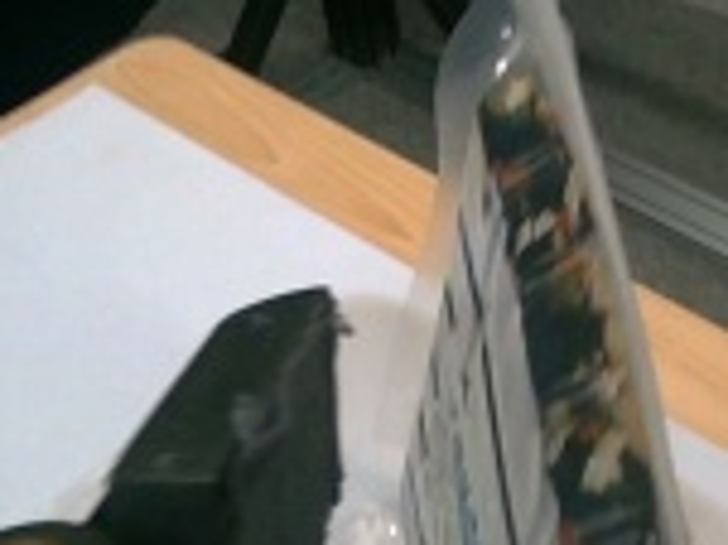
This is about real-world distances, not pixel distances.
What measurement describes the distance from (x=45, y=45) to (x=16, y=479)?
114.7cm

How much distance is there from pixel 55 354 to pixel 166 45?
0.777ft

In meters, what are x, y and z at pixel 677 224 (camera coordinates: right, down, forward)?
(0.409, -0.063, 1.326)

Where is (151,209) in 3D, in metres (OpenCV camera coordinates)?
(-0.093, -0.028, 0.494)

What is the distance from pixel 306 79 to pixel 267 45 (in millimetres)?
119

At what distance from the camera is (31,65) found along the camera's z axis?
4.754ft

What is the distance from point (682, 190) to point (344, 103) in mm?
534

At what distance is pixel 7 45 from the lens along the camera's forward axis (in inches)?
55.68

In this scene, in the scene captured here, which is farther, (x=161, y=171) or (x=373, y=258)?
(x=161, y=171)

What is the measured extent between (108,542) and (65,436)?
0.358 m

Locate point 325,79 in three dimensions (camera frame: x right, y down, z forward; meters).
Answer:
(-0.053, -0.298, 1.665)

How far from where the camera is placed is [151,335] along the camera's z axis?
44.2 centimetres

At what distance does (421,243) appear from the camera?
0.480 metres

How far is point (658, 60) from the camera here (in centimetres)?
156.6

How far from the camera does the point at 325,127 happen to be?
54.9 cm

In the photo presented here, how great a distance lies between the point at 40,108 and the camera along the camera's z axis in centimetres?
57.8

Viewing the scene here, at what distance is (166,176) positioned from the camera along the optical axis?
1.670 feet

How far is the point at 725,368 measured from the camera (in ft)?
1.329
